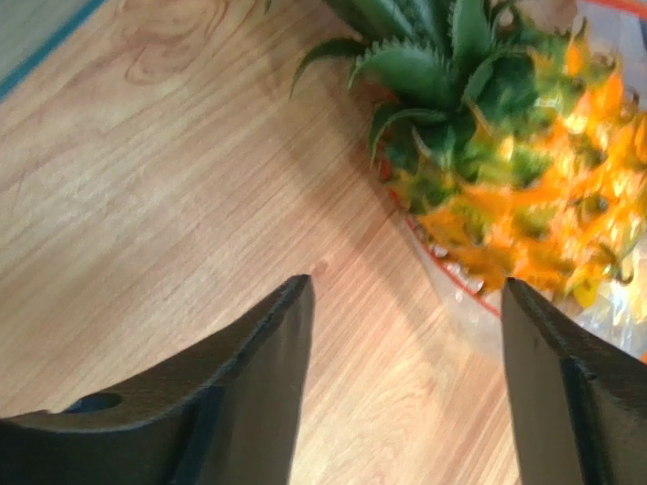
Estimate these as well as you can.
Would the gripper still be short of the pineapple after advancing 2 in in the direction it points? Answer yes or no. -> yes
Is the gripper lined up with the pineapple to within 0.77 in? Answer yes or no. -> no
